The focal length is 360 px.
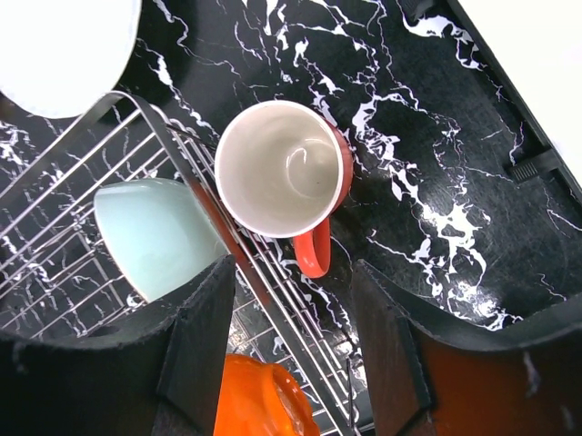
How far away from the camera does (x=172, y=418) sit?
0.253ft

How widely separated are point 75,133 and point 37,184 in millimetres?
88

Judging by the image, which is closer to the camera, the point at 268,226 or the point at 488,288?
the point at 268,226

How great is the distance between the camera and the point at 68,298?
1.386ft

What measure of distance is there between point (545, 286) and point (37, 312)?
0.548 metres

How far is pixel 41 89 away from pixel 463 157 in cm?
39.2

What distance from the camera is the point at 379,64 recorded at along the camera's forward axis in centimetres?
28.4

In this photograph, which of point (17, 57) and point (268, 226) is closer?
point (268, 226)

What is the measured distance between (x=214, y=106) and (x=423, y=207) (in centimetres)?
20.8

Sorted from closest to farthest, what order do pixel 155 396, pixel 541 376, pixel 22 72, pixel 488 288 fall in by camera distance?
pixel 541 376 → pixel 155 396 → pixel 488 288 → pixel 22 72

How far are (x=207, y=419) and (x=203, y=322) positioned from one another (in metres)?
0.031

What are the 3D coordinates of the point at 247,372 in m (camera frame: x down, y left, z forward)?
(0.086, 0.027, 0.202)

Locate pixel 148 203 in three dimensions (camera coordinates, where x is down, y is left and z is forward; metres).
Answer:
(-0.012, 0.095, 0.232)

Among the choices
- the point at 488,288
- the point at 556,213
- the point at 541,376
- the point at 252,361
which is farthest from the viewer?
the point at 488,288

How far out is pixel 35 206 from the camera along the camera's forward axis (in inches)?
16.32

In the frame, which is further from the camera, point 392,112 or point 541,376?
point 392,112

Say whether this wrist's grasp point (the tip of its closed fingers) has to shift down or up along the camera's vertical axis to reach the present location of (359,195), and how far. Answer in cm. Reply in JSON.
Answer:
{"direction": "up", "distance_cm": 4.2}

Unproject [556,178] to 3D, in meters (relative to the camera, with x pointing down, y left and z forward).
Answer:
(-0.032, -0.194, 0.260)

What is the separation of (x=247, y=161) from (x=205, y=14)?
0.169 m

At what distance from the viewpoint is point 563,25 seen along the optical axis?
20.7 centimetres

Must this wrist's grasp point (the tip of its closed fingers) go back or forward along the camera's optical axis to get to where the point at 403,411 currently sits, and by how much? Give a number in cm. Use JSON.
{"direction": "back", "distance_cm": 7.0}

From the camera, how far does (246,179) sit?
0.247m

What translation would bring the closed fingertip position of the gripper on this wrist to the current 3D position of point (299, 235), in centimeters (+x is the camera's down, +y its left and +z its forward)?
(-1.1, -0.5, 8.0)

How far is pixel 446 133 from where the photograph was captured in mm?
277

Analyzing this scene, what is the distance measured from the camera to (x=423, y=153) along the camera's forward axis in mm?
284

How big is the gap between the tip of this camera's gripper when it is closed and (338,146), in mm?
85

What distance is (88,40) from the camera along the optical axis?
13.29 inches
